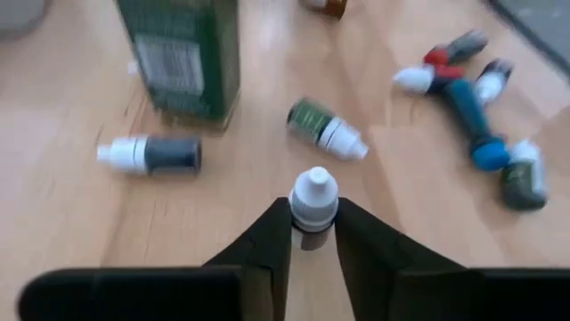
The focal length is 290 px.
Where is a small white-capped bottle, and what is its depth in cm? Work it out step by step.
Position in the image: (313, 198)
Edge pixels: (290, 208), (337, 208)
Span in pixels = 337 − 290 = 47 px
True span ≈ 1.5 cm
Depth = focal length × true span ÷ span in pixels = 290 × 1.5 ÷ 47 = 9.3 cm
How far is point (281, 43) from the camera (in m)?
0.233
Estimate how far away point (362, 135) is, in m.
0.179
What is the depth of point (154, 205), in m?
0.138
